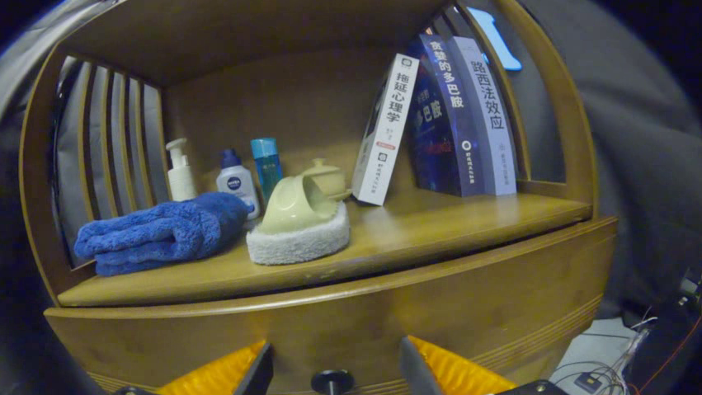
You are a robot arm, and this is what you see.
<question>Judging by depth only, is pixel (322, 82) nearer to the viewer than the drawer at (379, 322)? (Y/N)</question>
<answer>N</answer>
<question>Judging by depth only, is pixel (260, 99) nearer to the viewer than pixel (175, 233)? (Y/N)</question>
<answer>N</answer>
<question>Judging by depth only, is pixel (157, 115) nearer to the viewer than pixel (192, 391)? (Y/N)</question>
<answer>N</answer>
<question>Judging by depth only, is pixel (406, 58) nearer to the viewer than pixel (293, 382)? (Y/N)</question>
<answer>N</answer>
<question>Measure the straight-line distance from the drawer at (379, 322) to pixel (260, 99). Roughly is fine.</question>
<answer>about 49 cm</answer>
